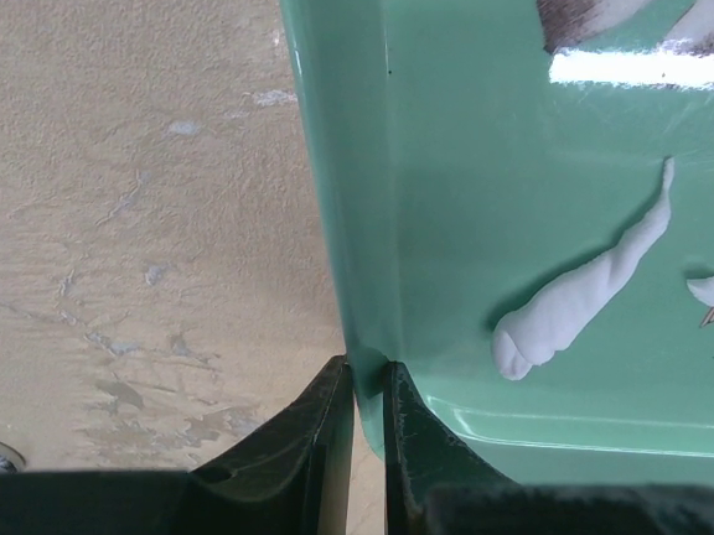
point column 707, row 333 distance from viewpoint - 13 centimetres
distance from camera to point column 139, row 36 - 10 centimetres
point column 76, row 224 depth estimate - 14 centimetres
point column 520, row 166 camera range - 11 centimetres
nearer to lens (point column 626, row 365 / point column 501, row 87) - point column 501, row 87
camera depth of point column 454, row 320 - 14 centimetres
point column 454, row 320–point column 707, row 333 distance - 7 centimetres
